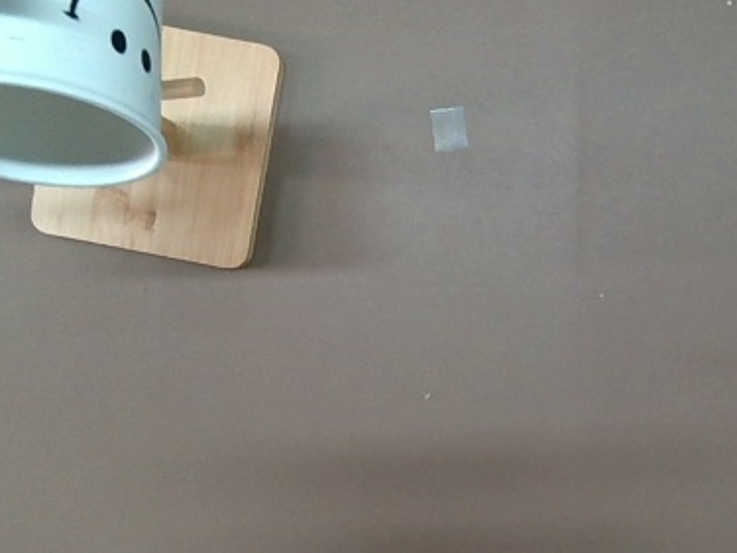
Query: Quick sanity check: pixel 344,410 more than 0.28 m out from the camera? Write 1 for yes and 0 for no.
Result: 1
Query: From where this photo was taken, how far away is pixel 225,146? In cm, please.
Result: Looks like 56.6 cm.
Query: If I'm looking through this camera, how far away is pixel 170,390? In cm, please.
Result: Maybe 58.5 cm.
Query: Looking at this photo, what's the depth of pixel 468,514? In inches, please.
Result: Approximately 21.6 in.
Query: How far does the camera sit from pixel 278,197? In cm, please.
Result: About 57.4 cm from the camera.
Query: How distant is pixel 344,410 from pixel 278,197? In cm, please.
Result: I'd say 16.2 cm.
